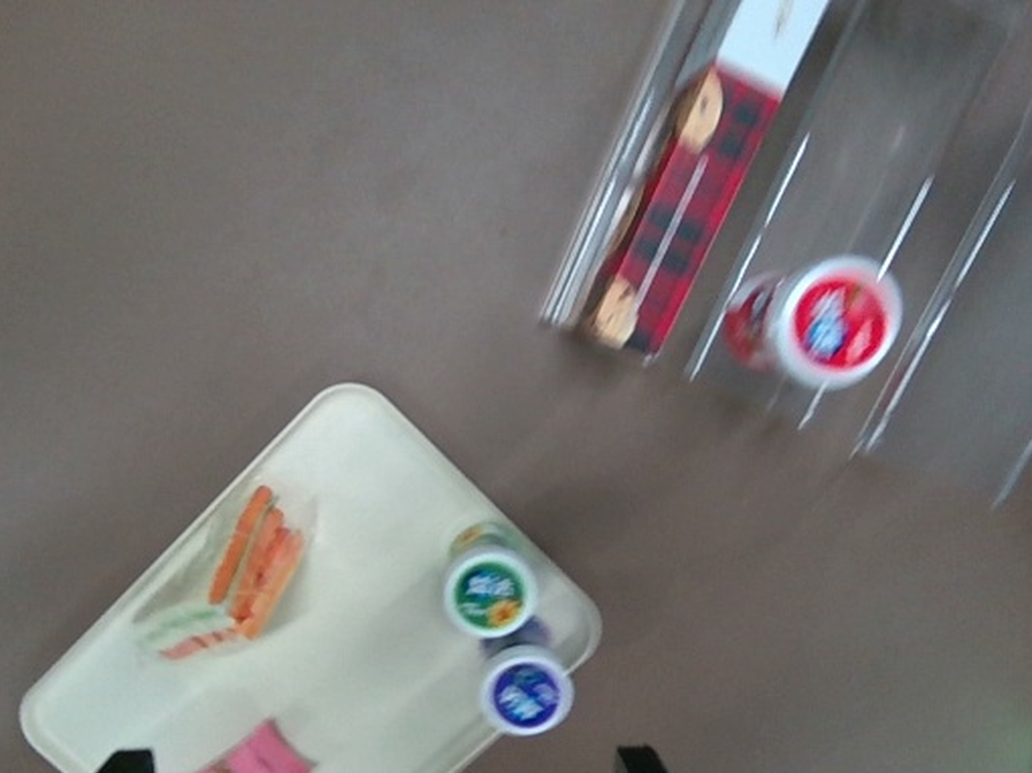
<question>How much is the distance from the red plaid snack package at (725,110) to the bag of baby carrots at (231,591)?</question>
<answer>around 0.41 meters</answer>
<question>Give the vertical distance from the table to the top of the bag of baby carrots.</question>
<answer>around 0.03 meters</answer>
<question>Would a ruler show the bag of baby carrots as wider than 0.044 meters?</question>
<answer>yes</answer>
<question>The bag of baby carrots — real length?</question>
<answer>around 0.15 meters</answer>
